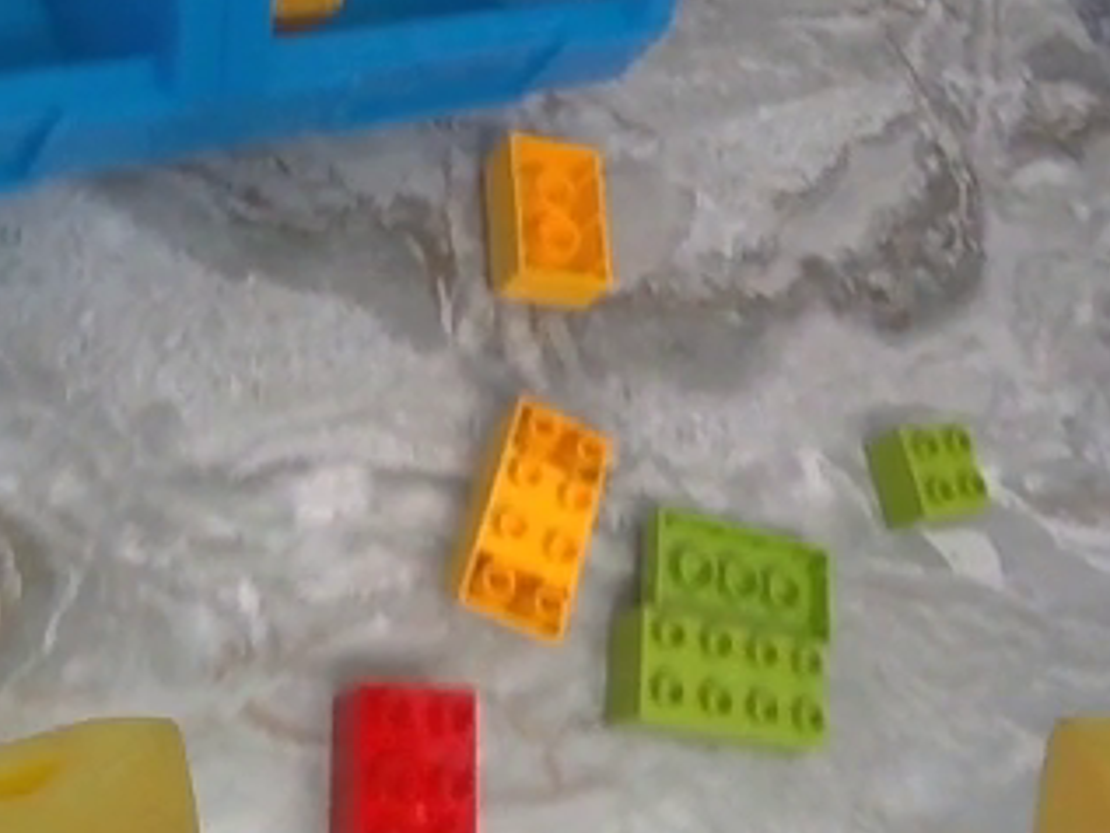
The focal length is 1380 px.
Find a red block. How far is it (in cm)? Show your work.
Position in the image: (404, 775)
Endpoints: (330, 822), (474, 822)
Size in the image = 474 - 330 = 144 px
Actual size ≈ 3.5 cm
Depth = focal length * actual size / size in the image = 1380 * 3.5 / 144 = 33.5 cm
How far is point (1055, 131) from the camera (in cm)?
61.7
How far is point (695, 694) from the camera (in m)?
0.383
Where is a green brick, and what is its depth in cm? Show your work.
Position in the image: (723, 680)
Endpoints: (710, 736), (729, 622)
Size in the image = sqrt((729 - 710)^2 + (736 - 622)^2) = 116 px
Actual size ≈ 3.2 cm
Depth = focal length * actual size / size in the image = 1380 * 3.2 / 116 = 38.1 cm
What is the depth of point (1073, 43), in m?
0.654
